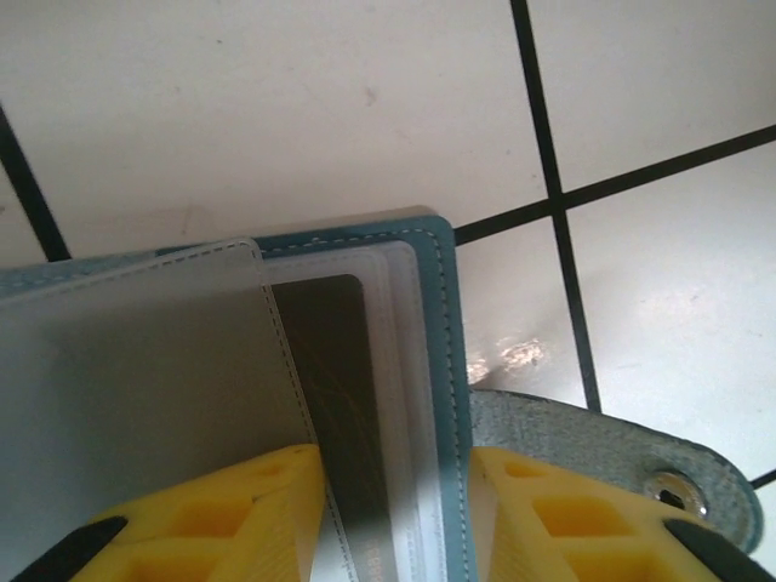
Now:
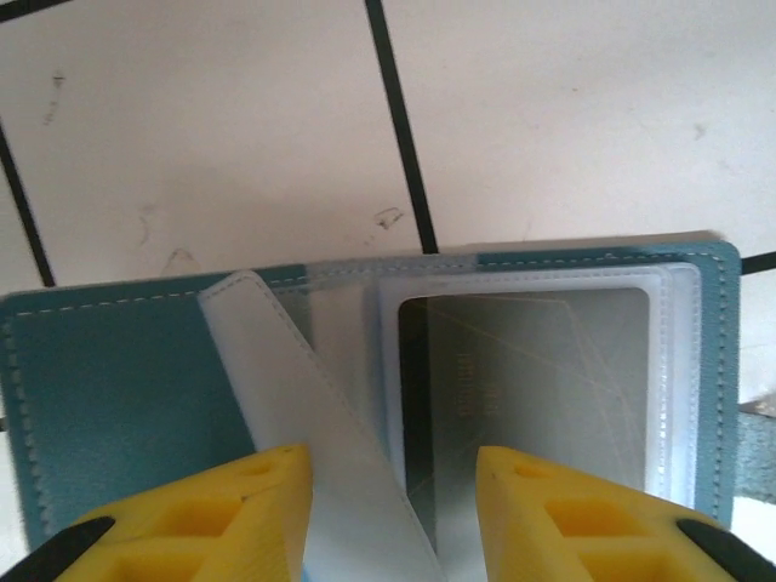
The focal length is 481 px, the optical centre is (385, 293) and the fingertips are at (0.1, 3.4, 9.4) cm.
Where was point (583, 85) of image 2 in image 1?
[229, 36]
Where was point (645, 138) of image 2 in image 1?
[313, 104]
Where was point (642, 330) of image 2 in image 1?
[359, 321]
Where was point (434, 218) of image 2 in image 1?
[57, 214]
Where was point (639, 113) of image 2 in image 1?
[301, 74]
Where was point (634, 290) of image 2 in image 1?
[345, 277]
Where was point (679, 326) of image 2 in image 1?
[400, 312]
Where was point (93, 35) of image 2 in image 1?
out of view
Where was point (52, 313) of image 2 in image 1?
out of view
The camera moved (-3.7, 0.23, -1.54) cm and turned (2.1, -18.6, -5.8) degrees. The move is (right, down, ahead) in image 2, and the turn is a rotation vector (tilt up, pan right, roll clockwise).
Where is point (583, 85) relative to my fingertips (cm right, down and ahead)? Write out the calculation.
Match in image 1: (229, 36)
Lens distortion: small
With the camera's turn undone = (229, 36) rotated by (-2.1, 18.6, 5.8) degrees = (415, 62)
Parallax in x = 415 - 583 = -168 px
Pixels from centre = 415 - 385 = 30 px
Depth = (focal length * move right - pixels from centre * move ahead) / parallax = (481 * (-3.7) - 30 * (-1.54)) / (-168) = (-1779.7 - (-46.2)) / (-168) = -1733.5 / (-168) = 10.3 cm
Right of the camera = (x - centre x) * depth / focal length = (583 - 385) * 10.3 / 481 = 4.2 cm
Down from the camera = (y - centre y) * depth / focal length = (85 - 293) * 10.3 / 481 = -4.5 cm
Offset = (right, down, depth) - fingertips = (4.2, -4.5, 10.3) - (0.1, 3.4, 9.4) = (4.1, -7.9, 0.9) cm
Between the fingers? no
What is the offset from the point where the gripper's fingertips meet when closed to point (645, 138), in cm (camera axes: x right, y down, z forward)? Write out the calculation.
Match in image 1: (313, 104)
Lens distortion: small
With the camera's turn undone = (313, 104) rotated by (-2.1, 18.6, 5.8) degrees = (489, 124)
Parallax in x = 489 - 645 = -156 px
Pixels from centre = 489 - 385 = 104 px
Depth = (focal length * move right - pixels from centre * move ahead) / parallax = (481 * (-3.7) - 104 * (-1.54)) / (-156) = (-1779.7 - (-160.16)) / (-156) = -1619.54 / (-156) = 10.4 cm
Right of the camera = (x - centre x) * depth / focal length = (645 - 385) * 10.4 / 481 = 5.6 cm
Down from the camera = (y - centre y) * depth / focal length = (138 - 293) * 10.4 / 481 = -3.4 cm
Offset = (right, down, depth) - fingertips = (5.6, -3.4, 10.4) - (0.1, 3.4, 9.4) = (5.5, -6.8, 1.0) cm
Between the fingers? no
